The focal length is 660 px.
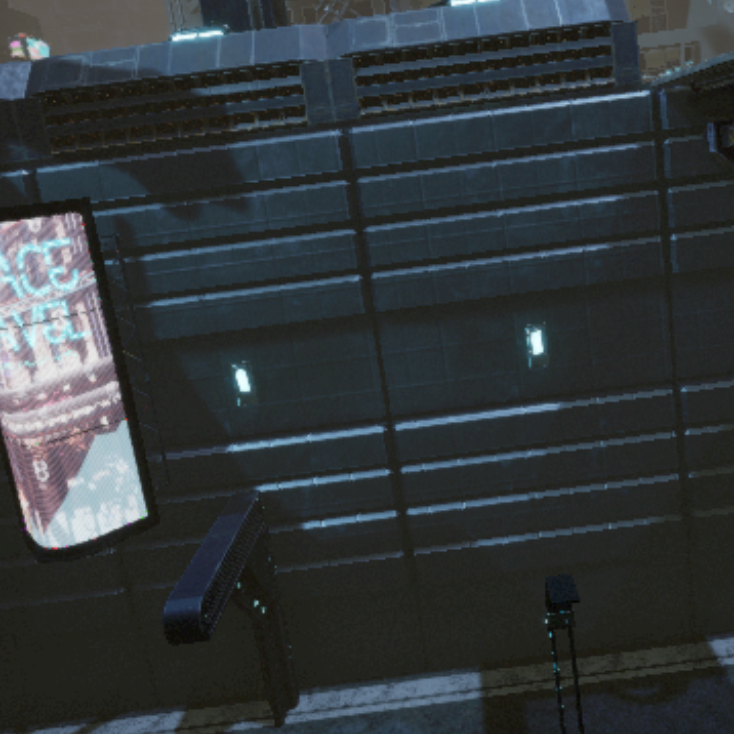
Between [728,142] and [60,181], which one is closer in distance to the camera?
[728,142]

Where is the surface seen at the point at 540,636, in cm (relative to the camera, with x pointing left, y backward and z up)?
(-395, -1520, -586)

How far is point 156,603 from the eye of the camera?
15570mm

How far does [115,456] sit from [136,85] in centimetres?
758

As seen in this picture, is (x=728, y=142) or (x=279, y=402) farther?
(x=279, y=402)

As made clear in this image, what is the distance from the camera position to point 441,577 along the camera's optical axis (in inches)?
580

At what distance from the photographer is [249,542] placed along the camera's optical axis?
13.6 metres

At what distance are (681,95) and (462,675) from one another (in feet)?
42.9

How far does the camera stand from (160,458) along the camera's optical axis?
1456cm

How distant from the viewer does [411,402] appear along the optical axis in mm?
13822

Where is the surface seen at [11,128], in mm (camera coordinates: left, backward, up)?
(6722, -13068, 4672)

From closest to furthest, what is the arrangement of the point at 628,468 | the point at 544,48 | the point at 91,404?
the point at 544,48
the point at 628,468
the point at 91,404

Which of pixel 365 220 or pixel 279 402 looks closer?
pixel 365 220

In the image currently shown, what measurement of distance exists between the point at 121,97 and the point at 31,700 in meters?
13.3

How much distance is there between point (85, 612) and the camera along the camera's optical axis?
1579 centimetres

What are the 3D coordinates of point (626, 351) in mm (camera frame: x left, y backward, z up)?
(-5370, -12998, 340)

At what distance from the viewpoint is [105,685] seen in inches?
653

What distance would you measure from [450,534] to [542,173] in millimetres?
7746

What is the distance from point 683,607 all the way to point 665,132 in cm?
1036

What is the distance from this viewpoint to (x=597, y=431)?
13.4m

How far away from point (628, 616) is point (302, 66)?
13521 millimetres

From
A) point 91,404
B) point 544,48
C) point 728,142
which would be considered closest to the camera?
point 728,142

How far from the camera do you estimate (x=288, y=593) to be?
15205 millimetres
